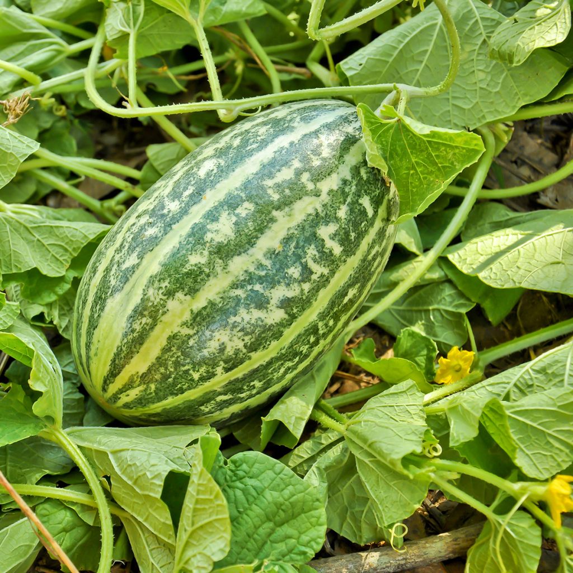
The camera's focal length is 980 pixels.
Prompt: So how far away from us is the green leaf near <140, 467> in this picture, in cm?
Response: That's 56.1cm.

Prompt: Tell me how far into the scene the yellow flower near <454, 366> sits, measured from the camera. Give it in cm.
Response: Depth: 65.9cm.

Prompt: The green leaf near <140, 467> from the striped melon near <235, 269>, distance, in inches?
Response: Estimated: 5.0in.

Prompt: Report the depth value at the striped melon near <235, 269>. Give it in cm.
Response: It's roughly 57.7cm from the lens.

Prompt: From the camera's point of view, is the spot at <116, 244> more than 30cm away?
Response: Yes.

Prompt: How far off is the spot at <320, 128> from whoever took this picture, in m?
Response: Around 0.594m.

